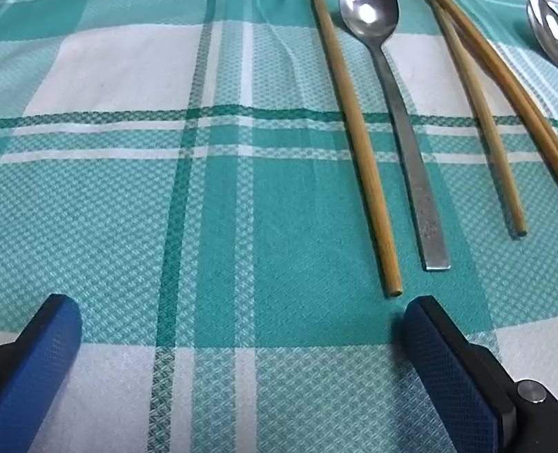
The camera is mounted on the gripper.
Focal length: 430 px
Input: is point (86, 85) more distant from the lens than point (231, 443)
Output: Yes.
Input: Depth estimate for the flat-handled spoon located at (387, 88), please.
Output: ~18.3 centimetres.
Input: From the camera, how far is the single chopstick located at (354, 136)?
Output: ~15.9 centimetres.
